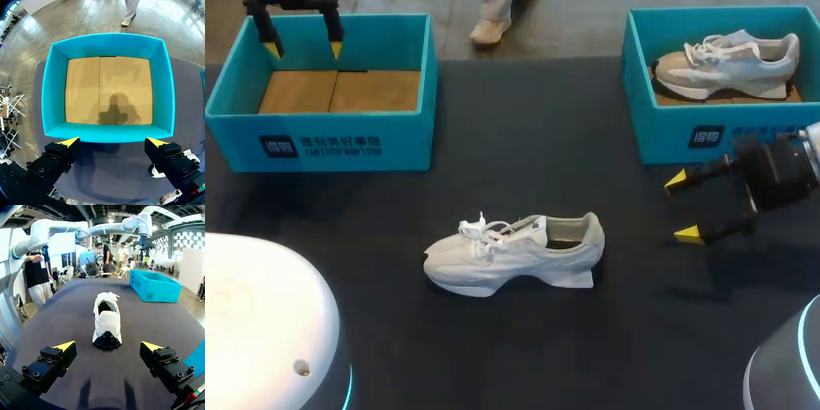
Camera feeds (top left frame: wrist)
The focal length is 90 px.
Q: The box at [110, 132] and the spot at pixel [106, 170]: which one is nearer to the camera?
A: The box at [110, 132].
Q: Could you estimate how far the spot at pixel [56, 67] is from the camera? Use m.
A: 0.281 m.
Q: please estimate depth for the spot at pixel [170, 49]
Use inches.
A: 39.3 in.
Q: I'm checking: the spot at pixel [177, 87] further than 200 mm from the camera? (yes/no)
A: Yes.
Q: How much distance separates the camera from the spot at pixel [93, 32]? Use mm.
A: 1131 mm.
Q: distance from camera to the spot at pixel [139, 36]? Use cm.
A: 19.5 cm.
